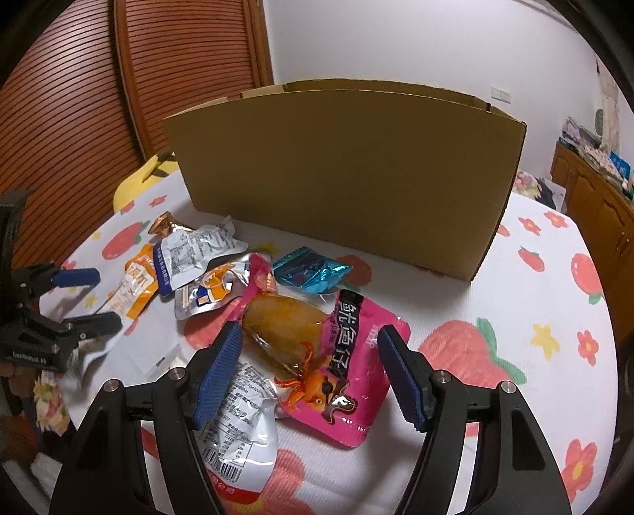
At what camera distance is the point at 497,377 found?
102 millimetres

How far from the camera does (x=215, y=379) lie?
7.8cm

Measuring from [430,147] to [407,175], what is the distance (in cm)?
2.3

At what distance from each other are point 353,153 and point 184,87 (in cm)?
93.8

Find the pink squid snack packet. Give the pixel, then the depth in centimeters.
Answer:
(337,357), 10.6 centimeters

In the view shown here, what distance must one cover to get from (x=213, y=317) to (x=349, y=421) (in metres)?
0.111

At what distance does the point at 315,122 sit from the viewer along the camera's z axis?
0.429 ft

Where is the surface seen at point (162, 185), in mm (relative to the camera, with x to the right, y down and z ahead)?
(-265, -137, 361)

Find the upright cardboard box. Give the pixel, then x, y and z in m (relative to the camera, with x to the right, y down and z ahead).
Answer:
(345,174), at (0.022, -0.057, 0.149)

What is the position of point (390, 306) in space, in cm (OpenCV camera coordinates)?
(5.2, 2.9, 15.2)

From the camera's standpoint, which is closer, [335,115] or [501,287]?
[335,115]

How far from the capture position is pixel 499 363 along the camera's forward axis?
10.8 cm

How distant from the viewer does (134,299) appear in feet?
0.542

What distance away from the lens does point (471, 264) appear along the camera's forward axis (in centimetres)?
14.5

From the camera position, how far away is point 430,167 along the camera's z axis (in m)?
0.118

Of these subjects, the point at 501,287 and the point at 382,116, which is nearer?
the point at 382,116

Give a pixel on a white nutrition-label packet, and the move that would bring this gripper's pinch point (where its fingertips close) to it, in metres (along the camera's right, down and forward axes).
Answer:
(238, 428), offset (-0.033, 0.037, -0.042)

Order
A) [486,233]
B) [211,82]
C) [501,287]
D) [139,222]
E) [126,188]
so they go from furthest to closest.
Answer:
[211,82] > [126,188] > [139,222] > [501,287] > [486,233]

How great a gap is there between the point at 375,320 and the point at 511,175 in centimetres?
11.1

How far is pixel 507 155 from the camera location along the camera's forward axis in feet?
0.286
